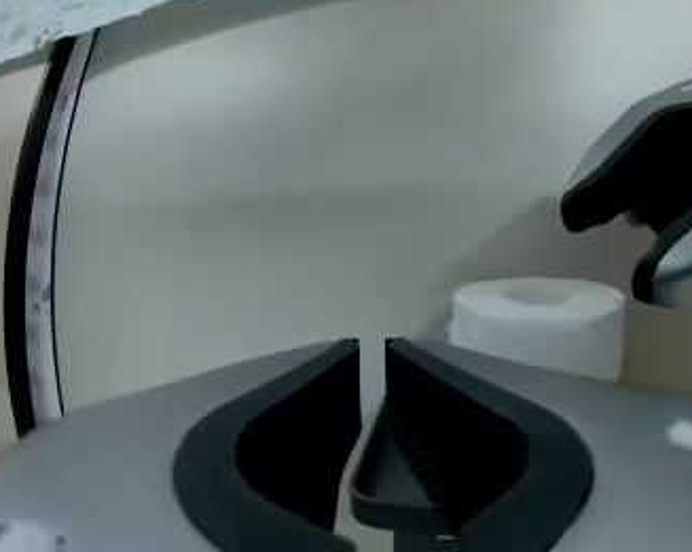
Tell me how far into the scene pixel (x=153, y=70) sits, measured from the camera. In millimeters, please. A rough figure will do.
309
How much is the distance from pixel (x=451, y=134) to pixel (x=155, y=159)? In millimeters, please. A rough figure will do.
308
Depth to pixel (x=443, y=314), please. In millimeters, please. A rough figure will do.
231
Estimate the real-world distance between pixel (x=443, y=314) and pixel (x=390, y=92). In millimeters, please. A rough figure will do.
180
